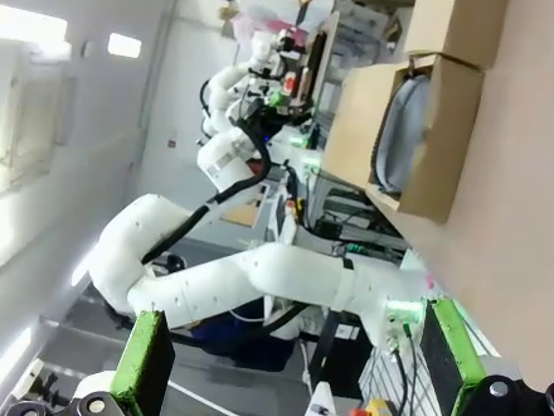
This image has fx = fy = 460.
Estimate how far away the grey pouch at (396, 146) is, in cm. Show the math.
True span ~ 20.0 cm
Edges: (383, 190), (420, 75)
Apparent span = sqrt((420 - 383)**2 + (190 - 75)**2) = 121 px
Depth = focal length * true span / apparent span = 460 * 20.0 / 121 = 76.0 cm
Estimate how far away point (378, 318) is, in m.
0.937
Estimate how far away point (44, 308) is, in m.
3.532
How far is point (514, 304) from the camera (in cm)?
46.3
